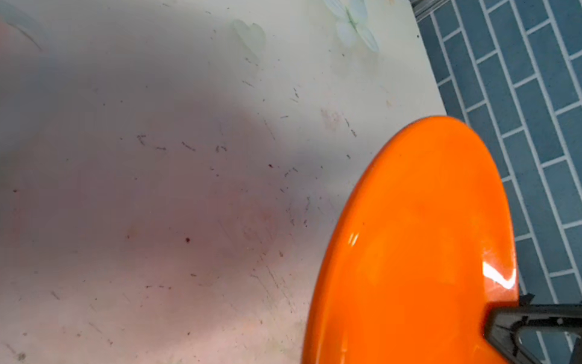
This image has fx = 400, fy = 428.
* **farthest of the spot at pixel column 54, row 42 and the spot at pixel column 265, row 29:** the spot at pixel column 265, row 29
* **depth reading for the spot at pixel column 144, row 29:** 28.5 cm
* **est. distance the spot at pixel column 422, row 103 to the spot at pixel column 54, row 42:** 46.1 cm
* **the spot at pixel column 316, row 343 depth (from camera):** 10.0 cm
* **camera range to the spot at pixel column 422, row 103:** 57.1 cm
